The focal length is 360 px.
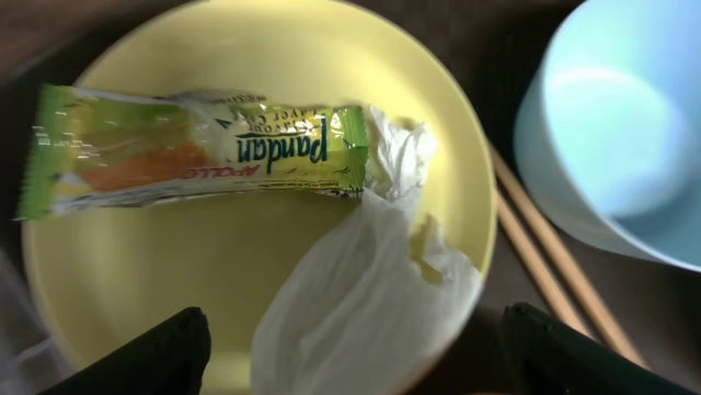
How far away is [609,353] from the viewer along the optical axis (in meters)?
0.065

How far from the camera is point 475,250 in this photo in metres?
0.150

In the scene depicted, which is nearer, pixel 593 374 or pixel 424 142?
pixel 593 374

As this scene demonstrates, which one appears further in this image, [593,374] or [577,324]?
[577,324]

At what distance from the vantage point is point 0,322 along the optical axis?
141 millimetres

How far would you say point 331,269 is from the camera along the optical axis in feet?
0.434

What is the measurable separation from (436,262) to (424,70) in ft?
0.286

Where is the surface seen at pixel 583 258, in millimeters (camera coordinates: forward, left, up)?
(168, -110, -28)

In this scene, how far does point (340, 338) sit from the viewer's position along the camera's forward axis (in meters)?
0.120

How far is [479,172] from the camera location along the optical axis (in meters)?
0.156

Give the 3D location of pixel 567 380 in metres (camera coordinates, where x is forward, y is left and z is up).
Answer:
(0.070, -0.043, -0.036)

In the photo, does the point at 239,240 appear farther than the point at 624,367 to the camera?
Yes

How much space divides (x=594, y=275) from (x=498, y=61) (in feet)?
0.384

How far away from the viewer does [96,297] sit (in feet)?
0.463

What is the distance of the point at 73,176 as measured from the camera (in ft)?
0.454

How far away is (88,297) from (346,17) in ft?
0.529

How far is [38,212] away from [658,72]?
0.914 ft
